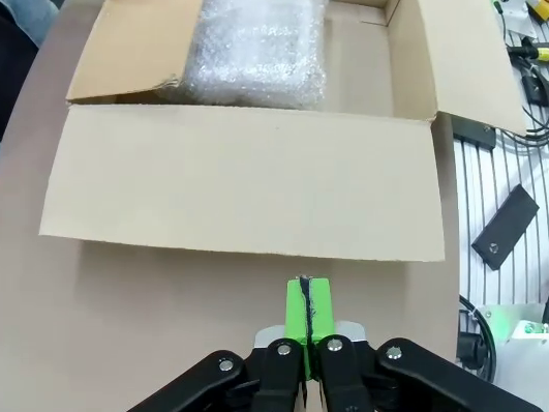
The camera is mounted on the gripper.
The scene depth at point (x=33, y=188) is 39.5 cm.
Of point (x=209, y=383) and point (x=426, y=202), the one with the larger depth is point (x=426, y=202).
The depth of point (x=465, y=225) is 53.8 cm.
Out of point (x=187, y=180) and point (x=125, y=9), the one further from the camera is point (x=125, y=9).
The camera sees point (x=305, y=287) at a depth of 14.3 cm.
